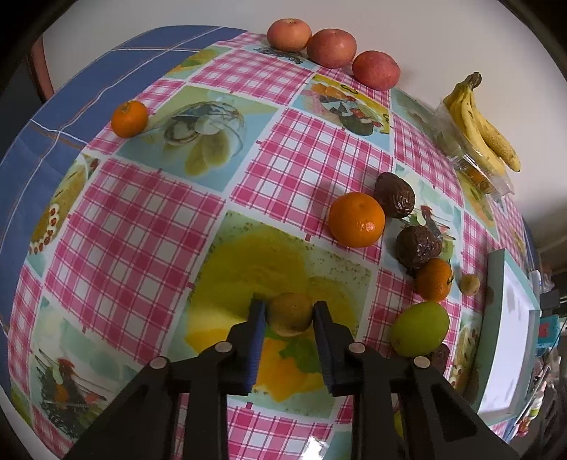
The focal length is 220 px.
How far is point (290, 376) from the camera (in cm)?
11.9
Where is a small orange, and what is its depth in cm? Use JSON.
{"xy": [357, 219], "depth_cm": 13.0}
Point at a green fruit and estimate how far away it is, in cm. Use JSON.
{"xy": [420, 329], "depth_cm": 11.5}
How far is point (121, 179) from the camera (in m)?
0.127
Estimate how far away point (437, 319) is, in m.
0.118
